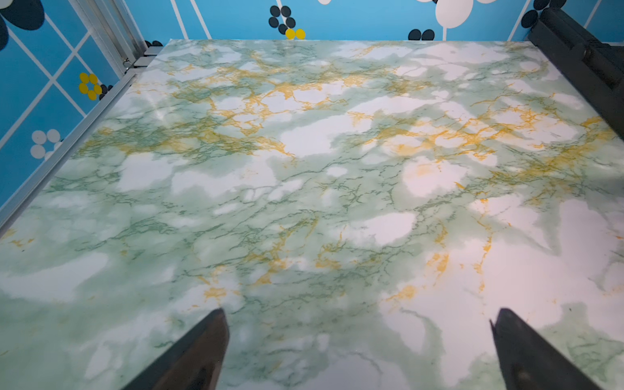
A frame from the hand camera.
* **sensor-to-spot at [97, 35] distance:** 37.2 centimetres
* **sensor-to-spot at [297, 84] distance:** 31.8 centimetres
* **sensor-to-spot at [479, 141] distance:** 24.2 centimetres
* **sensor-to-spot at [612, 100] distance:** 23.6 centimetres
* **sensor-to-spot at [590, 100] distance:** 26.1 centimetres
